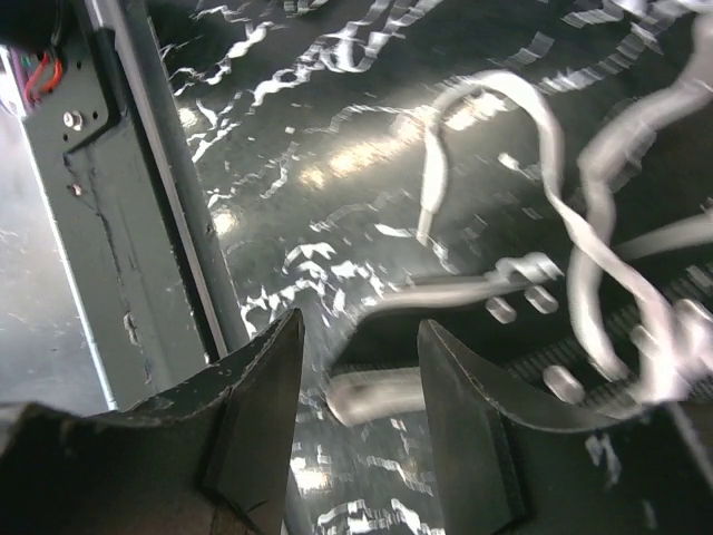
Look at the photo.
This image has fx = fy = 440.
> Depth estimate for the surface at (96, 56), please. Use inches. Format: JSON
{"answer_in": 12.7}
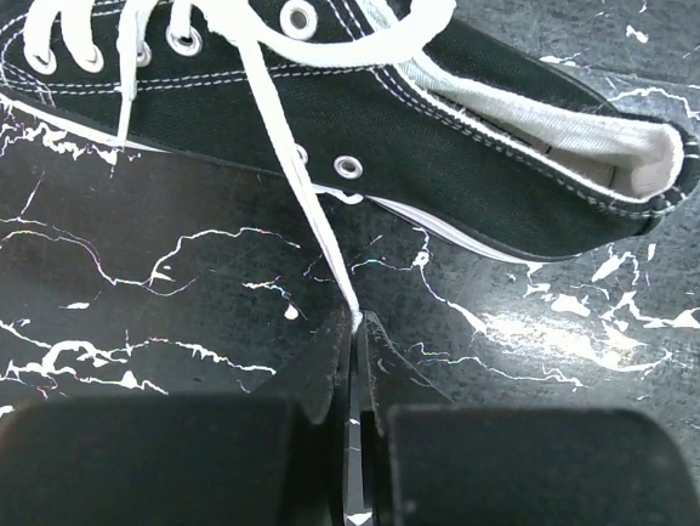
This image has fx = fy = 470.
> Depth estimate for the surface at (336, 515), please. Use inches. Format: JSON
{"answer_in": 3.0}
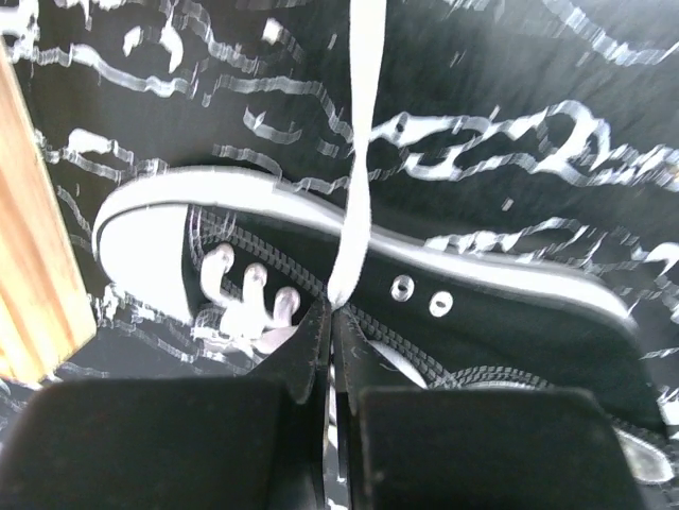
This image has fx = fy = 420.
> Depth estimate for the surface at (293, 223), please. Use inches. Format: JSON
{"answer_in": 6.9}
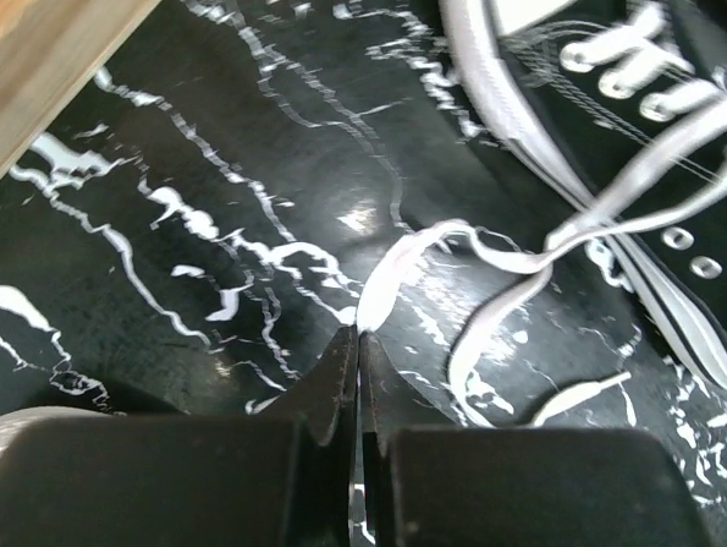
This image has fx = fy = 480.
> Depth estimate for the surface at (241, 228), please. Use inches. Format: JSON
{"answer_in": 7.7}
